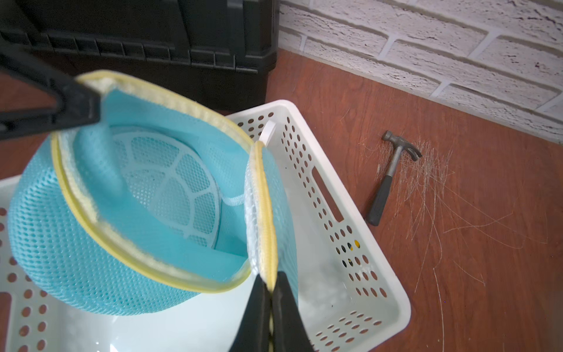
[INFO] the surface at column 447, row 333 camera range: 0.237m
[INFO] camera depth of the surface at column 496, row 250: 0.289m
[INFO] the surface at column 319, row 198 depth value: 0.250m
[INFO] estimated depth of the surface at column 58, row 269: 0.112m
[INFO] the surface at column 309, row 280 camera distance: 0.245m
